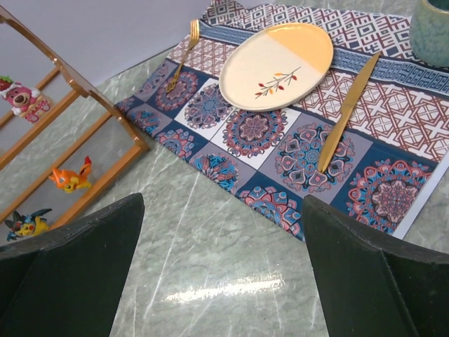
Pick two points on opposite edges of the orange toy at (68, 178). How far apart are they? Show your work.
Real size: about 6.7 cm
Edges: (55, 183), (90, 171)
Size in the image = sqrt((90 - 55)^2 + (183 - 171)^2) = 37 px
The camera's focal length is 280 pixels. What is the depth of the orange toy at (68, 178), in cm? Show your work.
Depth = focal length * real size / size in the image = 280 * 6.7 / 37 = 50.7 cm
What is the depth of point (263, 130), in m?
0.445
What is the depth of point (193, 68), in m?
0.607
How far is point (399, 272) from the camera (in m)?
0.061
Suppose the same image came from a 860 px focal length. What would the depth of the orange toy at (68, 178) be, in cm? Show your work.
Depth = focal length * real size / size in the image = 860 * 6.7 / 37 = 155.7 cm
